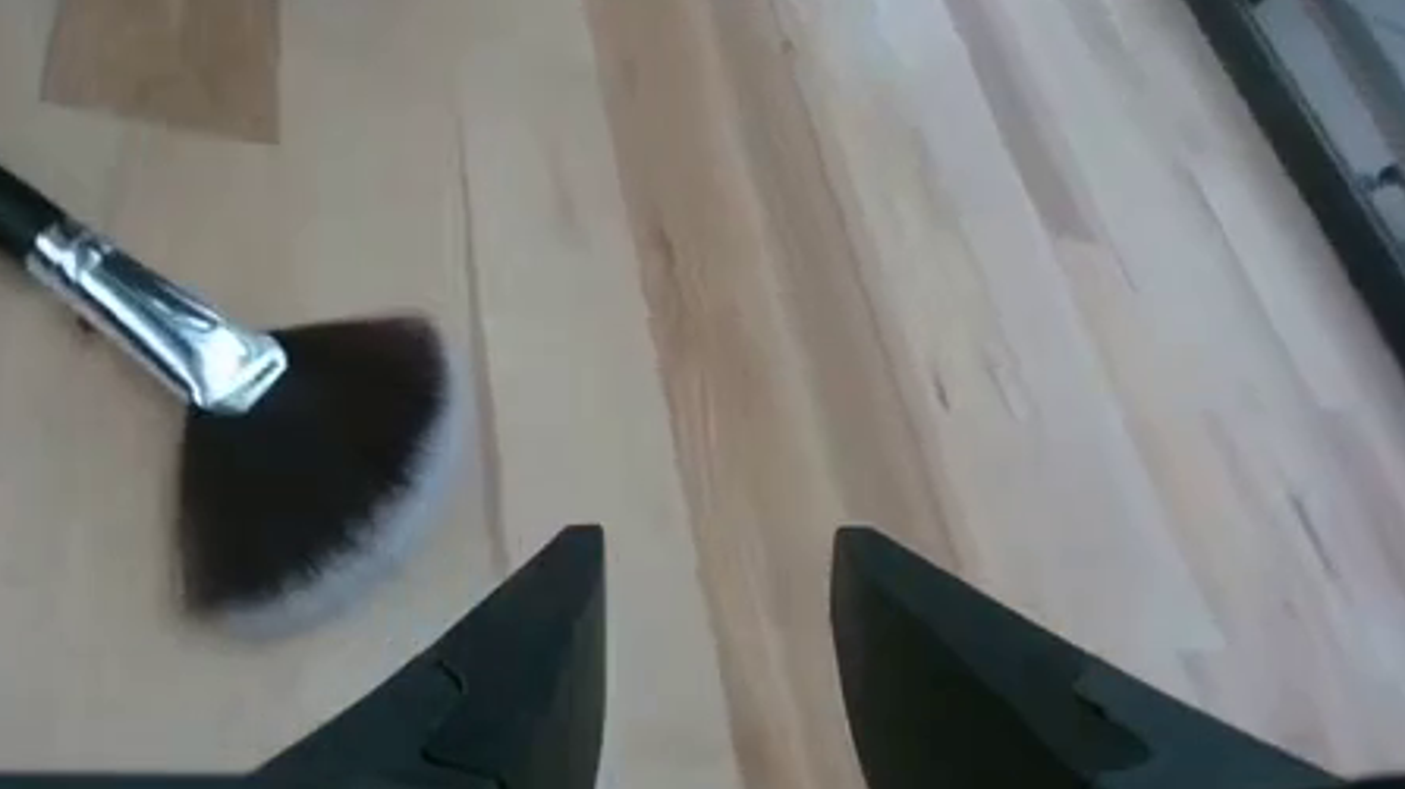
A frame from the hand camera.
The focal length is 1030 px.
How big is the silver ferrule at pixel [218, 363] along its longest side?
Answer:
45 mm
Let's figure out how wide the silver ferrule at pixel [218, 363] is.
Answer:
14 mm
What distance is the silver ferrule at pixel [218, 363] from the camera at?
Answer:
179 mm
